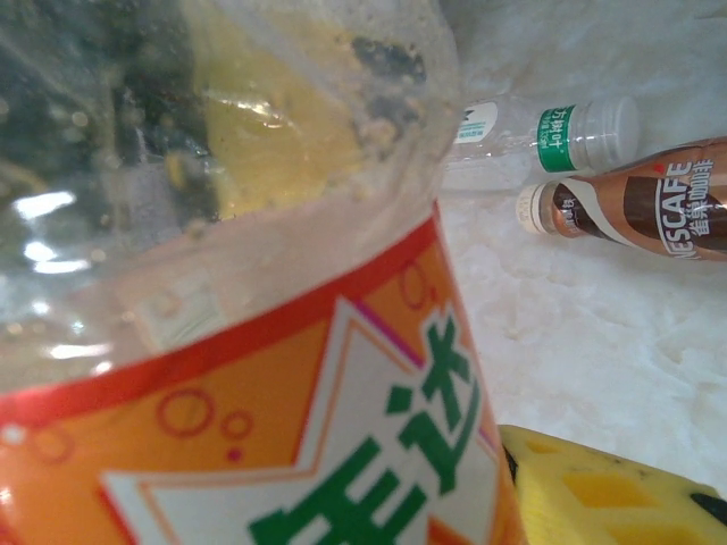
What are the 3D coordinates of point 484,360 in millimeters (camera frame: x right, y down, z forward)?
(79, 54, 292)

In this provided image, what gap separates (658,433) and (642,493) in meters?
0.19

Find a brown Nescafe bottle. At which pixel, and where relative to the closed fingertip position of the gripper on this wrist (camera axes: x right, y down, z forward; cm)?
[636, 210], offset (13.4, -6.8, 12.5)

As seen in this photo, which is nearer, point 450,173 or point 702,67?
point 702,67

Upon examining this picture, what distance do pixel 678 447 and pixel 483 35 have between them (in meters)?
0.38

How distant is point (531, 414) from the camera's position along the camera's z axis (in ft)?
0.85

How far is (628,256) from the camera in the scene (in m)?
0.26

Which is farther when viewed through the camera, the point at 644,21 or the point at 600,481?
the point at 644,21

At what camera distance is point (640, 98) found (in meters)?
0.29

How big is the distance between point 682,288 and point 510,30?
0.29 meters

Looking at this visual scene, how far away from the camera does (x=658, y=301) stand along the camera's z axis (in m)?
0.24

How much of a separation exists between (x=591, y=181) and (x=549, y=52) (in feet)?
0.56

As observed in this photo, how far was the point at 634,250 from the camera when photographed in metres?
0.26

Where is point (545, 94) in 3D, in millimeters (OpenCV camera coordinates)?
(142, -142, 346)

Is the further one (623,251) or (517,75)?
(517,75)

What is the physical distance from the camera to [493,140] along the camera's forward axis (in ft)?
0.95

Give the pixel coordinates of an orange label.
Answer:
[284,454]

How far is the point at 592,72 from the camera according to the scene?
32.5 centimetres

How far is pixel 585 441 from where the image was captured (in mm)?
235
